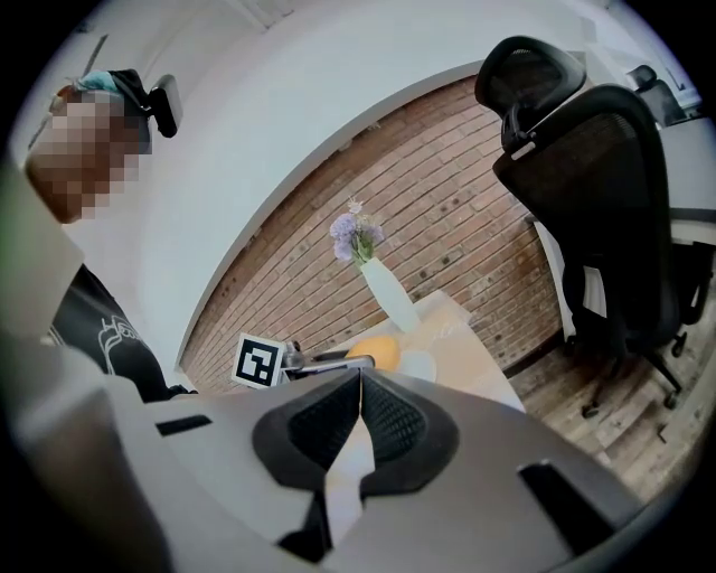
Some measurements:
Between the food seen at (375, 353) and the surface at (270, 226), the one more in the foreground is the food seen at (375, 353).
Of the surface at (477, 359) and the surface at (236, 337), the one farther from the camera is the surface at (236, 337).
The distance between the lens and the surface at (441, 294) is 505 mm.
